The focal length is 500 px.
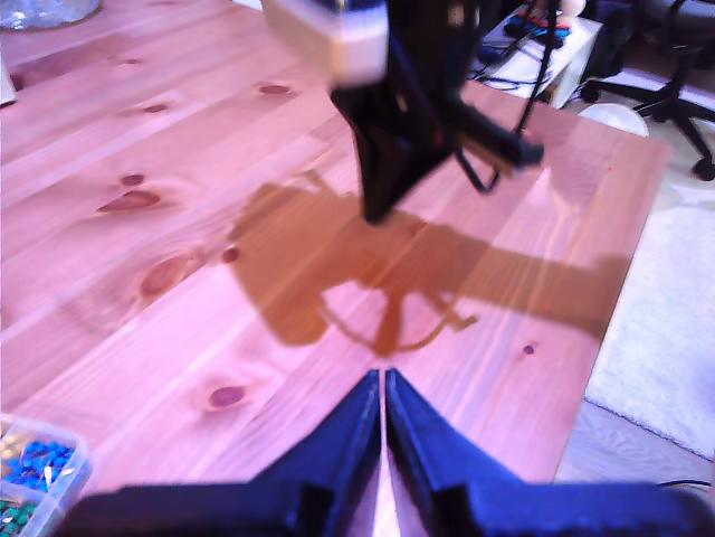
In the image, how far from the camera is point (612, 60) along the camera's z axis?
2.102m

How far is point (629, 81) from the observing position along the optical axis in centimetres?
223.3

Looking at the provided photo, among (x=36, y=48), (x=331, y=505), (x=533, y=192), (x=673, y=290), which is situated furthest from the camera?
(x=673, y=290)

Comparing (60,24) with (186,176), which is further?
(60,24)

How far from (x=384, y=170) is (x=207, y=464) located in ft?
0.581

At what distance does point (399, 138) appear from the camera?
0.256 meters

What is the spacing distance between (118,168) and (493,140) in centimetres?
27.8

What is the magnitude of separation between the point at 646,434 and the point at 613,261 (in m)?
0.714

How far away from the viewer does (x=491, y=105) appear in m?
0.494

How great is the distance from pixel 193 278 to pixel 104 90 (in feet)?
0.854

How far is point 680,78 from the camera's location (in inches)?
73.79

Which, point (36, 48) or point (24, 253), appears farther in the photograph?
point (36, 48)

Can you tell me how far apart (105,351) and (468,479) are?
9.30 inches

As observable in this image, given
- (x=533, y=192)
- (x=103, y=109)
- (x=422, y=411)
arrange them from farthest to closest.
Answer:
(x=103, y=109) → (x=533, y=192) → (x=422, y=411)

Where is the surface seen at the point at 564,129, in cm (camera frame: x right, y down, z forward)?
(18.6, -13.6, 47.4)

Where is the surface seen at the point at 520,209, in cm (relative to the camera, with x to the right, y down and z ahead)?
(11.6, -4.9, 38.0)

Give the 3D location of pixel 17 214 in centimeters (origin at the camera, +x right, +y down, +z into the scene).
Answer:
(-22.6, -3.9, 33.0)

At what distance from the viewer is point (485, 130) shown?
23.9cm

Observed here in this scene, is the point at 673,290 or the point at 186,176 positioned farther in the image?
the point at 673,290

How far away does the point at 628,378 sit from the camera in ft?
3.323

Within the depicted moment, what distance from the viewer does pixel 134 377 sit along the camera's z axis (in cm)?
25.3

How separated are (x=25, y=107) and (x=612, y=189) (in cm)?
48.9

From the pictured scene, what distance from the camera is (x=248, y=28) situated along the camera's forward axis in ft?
1.916
